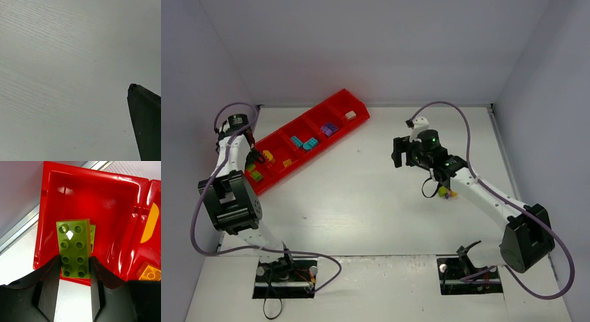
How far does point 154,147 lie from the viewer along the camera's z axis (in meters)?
0.112

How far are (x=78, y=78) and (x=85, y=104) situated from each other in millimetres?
33

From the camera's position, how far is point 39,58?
0.326 meters

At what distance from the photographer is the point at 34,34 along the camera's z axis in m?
0.329

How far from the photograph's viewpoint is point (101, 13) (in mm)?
325

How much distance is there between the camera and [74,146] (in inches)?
12.38

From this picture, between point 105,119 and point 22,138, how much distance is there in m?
0.105

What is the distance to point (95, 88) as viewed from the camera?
12.52 inches

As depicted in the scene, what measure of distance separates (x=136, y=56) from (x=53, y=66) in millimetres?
104

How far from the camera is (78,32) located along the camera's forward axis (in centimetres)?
32.5

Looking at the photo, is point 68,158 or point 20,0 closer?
point 68,158

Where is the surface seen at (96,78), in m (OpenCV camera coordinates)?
(0.020, -0.002, 0.319)

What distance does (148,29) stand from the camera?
0.319m

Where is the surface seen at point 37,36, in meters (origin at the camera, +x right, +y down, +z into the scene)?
(-0.056, -0.058, 0.328)

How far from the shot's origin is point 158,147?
10.8 cm

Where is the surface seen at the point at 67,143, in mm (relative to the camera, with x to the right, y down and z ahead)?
(-16, 76, 315)

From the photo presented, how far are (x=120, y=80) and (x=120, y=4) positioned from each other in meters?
0.097

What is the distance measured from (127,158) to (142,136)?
0.191 metres

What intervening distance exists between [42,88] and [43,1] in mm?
117
